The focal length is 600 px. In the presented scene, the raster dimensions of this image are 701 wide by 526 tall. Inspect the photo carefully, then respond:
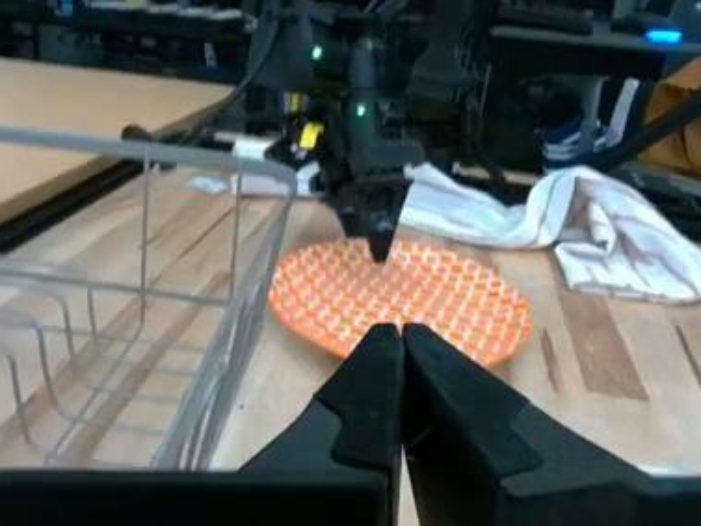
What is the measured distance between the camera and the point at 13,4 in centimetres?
218.2

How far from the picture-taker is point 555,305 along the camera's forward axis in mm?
565

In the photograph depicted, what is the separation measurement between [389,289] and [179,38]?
1.871m

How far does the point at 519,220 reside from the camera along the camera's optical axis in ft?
2.322

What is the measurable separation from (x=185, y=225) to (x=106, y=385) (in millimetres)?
276

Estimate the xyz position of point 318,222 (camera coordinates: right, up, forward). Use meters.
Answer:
(-0.037, 0.047, 0.696)

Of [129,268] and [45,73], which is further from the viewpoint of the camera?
[45,73]

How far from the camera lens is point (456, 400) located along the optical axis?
0.245 ft

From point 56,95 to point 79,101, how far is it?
0.075m

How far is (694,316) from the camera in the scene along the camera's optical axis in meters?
0.574

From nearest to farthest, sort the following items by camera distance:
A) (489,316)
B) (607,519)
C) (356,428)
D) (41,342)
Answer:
(607,519)
(356,428)
(41,342)
(489,316)

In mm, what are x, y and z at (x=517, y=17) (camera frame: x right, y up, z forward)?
(296, 436, 1067)

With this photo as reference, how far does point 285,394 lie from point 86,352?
14.8cm

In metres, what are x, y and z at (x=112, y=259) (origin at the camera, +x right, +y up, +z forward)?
(-0.223, 0.004, 0.555)

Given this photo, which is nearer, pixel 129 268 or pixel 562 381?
pixel 562 381

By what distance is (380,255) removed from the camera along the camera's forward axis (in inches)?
21.31

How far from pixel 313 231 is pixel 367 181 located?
19.4 cm

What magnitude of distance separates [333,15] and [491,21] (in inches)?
24.58

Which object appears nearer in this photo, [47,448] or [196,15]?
[47,448]

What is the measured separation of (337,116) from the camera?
1.651 feet

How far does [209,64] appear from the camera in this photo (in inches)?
95.81

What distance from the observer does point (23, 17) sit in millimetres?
2188

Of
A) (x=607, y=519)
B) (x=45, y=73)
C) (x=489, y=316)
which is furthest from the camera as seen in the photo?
(x=45, y=73)
